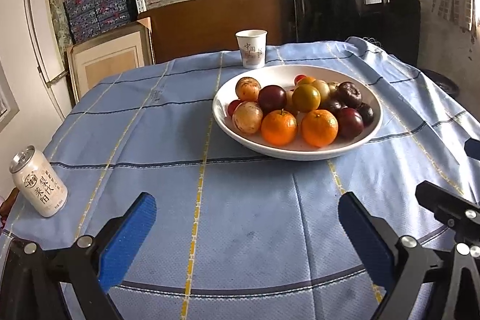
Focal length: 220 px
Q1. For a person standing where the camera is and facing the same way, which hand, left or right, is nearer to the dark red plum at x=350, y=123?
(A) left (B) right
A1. B

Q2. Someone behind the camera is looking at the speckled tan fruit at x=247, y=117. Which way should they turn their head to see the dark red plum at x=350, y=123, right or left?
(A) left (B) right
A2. B

